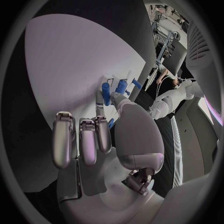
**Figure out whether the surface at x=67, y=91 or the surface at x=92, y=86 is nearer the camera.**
the surface at x=67, y=91

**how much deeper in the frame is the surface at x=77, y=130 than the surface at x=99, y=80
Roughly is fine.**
approximately 31 millimetres

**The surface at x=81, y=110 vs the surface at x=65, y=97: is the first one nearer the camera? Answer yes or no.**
no

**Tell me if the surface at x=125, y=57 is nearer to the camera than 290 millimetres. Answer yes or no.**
yes

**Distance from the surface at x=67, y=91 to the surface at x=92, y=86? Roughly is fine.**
approximately 45 millimetres

